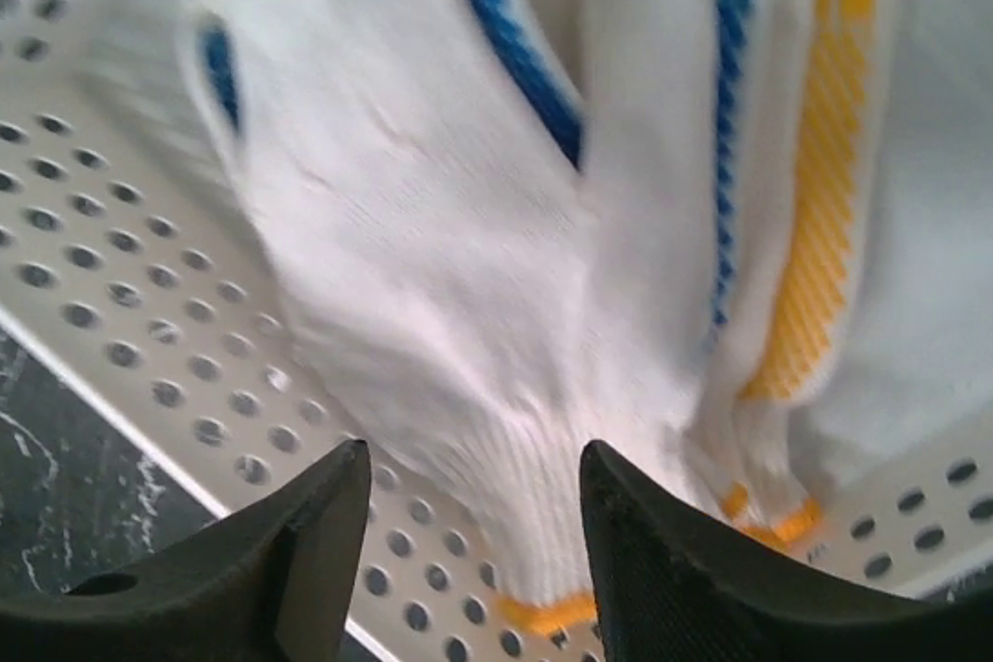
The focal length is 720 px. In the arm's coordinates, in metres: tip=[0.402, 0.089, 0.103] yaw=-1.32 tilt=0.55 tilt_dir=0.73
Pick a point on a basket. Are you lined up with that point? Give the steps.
Basket: pixel (68, 197)
Where the gripper would land: (525, 372)
Error right in the image ≈ -0.133 m
Error up in the image ≈ 0.040 m
Image right, in the arm's axes = (cos(yaw), sin(yaw)) = (cos(-1.32), sin(-1.32)) = (0.248, -0.969)
Image up, in the arm's axes = (-sin(yaw), cos(yaw)) = (0.969, 0.248)
Move = error right × image right + error up × image up = -0.133 × (0.248, -0.969) + 0.040 × (0.969, 0.248) = (0.006, 0.139) m
New position = tip + move = (0.402, 0.089) + (0.006, 0.139) = (0.408, 0.228) m
Distance to move = √(0.006² + 0.139²) = 0.139 m
Lined up (within 0.02 m)? 0.139 ≥ 0.02, so no
